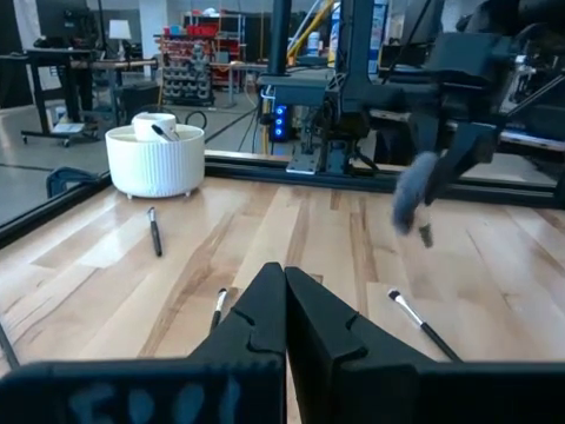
Prompt: Which object, point (518,286) or point (523,350), has more distance to the camera?
Response: Point (518,286) is the farther one.

Prompt: How far from the camera would you say point (40,27) is? Give it in m.
Response: 3.314 m.

Prompt: How much distance separates the camera from point (333,311)? Give it in m.
Response: Maybe 0.077 m.

Prompt: Point (304,231) or point (444,311): which one is nearer the camera?
Response: Point (444,311) is closer.

Prompt: Estimate how far from the lens point (13,306) is. Give it in m.
Response: Roughly 0.319 m.

Prompt: Estimate the true distance between point (444,311) and point (518,286). Give it in m.
Response: The distance is about 0.106 m.

